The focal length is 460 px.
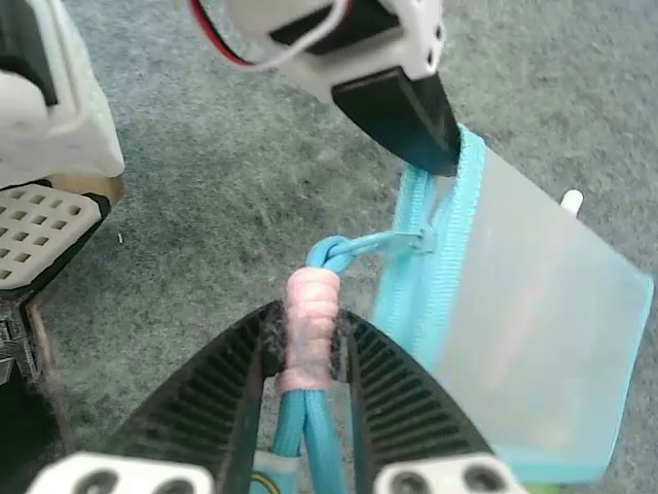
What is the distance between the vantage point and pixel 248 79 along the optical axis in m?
0.266

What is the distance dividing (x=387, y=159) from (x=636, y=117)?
192mm

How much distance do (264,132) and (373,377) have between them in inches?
7.56

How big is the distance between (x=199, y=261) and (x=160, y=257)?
0.020m

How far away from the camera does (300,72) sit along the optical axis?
0.443 ft

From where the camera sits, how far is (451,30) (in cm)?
29.8

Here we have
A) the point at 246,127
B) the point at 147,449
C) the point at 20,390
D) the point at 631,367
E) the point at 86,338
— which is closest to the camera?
the point at 147,449

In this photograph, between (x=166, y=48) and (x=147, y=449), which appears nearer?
(x=147, y=449)

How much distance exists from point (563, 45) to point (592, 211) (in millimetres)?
115

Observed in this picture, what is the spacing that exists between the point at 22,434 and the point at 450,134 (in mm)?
218

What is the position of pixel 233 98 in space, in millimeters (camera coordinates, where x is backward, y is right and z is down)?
(-262, -59, -84)

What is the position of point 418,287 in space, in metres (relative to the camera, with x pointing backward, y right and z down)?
(-0.174, 0.030, 0.015)

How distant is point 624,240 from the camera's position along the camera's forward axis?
0.317 metres

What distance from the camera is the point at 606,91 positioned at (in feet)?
1.061

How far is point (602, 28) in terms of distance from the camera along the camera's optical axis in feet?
1.076

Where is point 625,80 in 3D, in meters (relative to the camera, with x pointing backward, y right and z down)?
(-0.328, 0.203, -0.118)

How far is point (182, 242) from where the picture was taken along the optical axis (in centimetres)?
24.8

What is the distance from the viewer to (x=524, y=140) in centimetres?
30.4

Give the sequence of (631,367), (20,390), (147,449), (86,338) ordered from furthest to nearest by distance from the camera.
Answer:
(631,367), (86,338), (20,390), (147,449)

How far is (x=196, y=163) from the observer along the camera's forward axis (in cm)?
25.3

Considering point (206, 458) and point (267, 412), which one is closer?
point (206, 458)

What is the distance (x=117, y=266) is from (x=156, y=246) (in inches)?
0.83

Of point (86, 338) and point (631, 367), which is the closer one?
point (86, 338)
